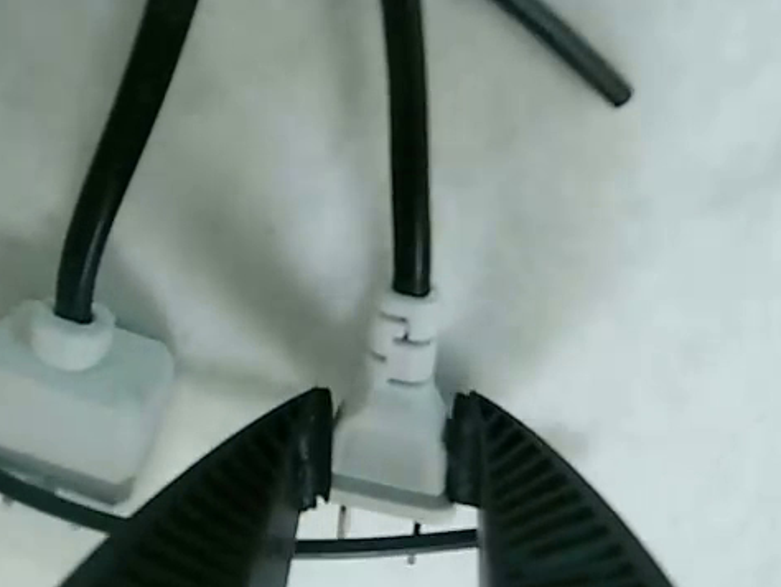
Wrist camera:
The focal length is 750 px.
Please tell me the depth of the white plug near (389,454) as seen from the camera. [millimetres] Digits only.
Answer:
119
will need to grip the white plug near (389,454), how wide is it
[millimetres] Digits only.
Answer:
16
